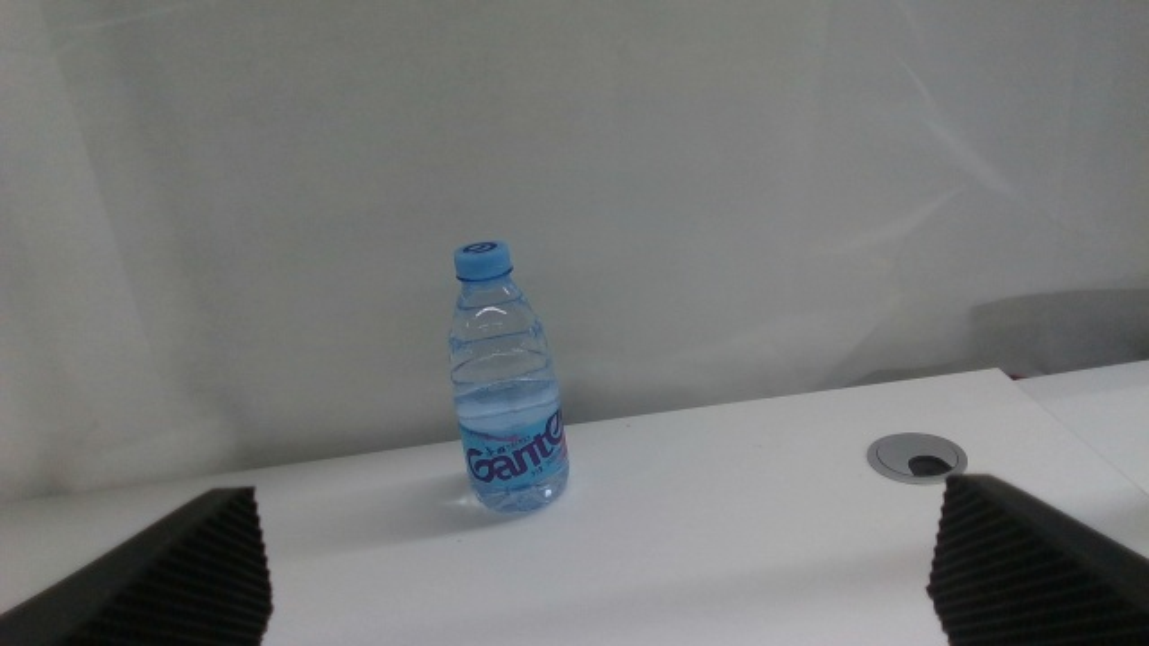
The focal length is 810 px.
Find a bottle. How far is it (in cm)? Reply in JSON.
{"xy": [508, 410], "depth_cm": 48.5}
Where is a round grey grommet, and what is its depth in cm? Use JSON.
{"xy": [916, 458], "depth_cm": 50.4}
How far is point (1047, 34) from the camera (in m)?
0.56
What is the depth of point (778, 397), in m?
0.61
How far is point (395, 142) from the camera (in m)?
0.55
